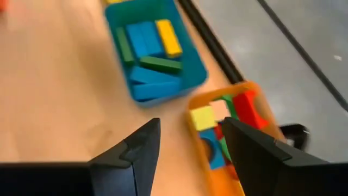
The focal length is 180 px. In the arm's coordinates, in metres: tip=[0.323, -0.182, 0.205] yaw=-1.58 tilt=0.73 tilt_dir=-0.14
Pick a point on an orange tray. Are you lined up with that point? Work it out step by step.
Orange tray: at (255, 92)
Spot straight below the gripper: (165, 151)
Gap right in the image ~ 0.140 m
Gap up in the image ~ 0.087 m
Image right, in the arm's axes = (cos(yaw), sin(yaw)) = (cos(-1.58), sin(-1.58)) = (-0.009, -1.000)
Image up, in the arm's axes = (-sin(yaw), cos(yaw)) = (1.000, -0.009)
Move = gap right * image right + gap up * image up = 0.140 * (-0.009, -1.000) + 0.087 * (1.000, -0.009) = (0.086, -0.141) m
Goal = tip + move = (0.323, -0.182) + (0.086, -0.141) = (0.409, -0.323) m
Distance to move = sqrt(0.086**2 + (-0.141)**2) = 0.165 m
Lined up (within 0.02 m)? 0.165 >= 0.02, so no
